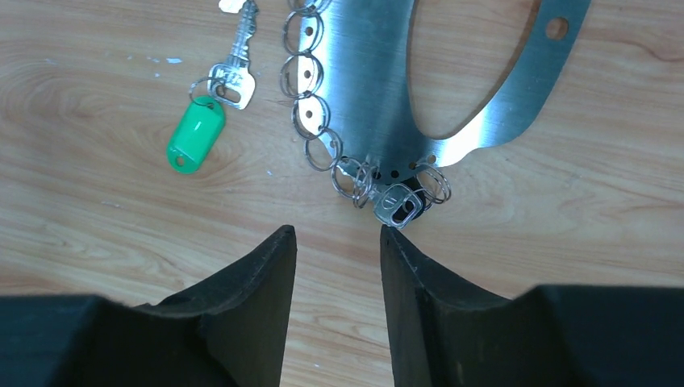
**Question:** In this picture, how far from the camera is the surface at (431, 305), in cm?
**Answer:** 6.4 centimetres

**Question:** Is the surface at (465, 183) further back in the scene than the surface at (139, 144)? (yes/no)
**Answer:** no

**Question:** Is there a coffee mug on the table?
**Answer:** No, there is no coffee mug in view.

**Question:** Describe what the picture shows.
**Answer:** Two dark gripper fingers reach over a wooden surface holding a key with a green tag, a linked row of thin metal rings, and a flat shiny metal piece with a curved cutout.

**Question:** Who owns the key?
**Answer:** Can't tell from the photo.

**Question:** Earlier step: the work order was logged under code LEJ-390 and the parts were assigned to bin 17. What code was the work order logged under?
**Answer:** The work order was logged under code LEJ-390.

